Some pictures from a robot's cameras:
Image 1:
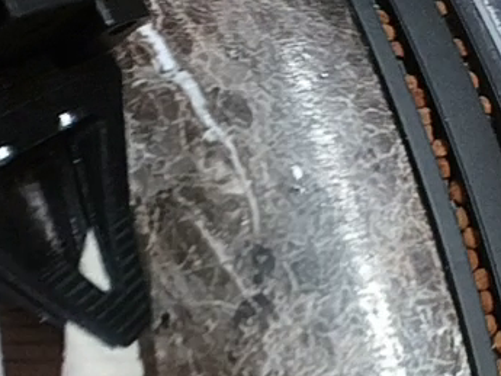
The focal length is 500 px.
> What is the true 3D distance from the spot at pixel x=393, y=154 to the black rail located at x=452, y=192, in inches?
1 inch
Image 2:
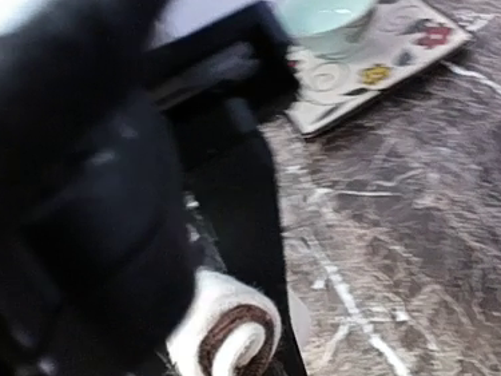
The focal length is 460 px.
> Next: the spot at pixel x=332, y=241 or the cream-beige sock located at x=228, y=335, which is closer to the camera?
The cream-beige sock located at x=228, y=335
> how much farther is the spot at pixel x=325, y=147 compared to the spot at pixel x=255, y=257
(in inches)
13 inches
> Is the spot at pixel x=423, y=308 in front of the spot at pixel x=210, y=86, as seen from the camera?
No
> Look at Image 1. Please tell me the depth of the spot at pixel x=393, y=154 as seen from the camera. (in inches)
7 inches
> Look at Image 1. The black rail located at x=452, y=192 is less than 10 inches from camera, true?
Yes
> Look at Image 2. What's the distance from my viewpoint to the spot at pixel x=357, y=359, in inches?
12 inches
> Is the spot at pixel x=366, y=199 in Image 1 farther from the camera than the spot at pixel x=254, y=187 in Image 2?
Yes
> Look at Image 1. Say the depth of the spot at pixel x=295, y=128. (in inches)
7 inches
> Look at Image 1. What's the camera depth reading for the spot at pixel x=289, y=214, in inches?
7 inches
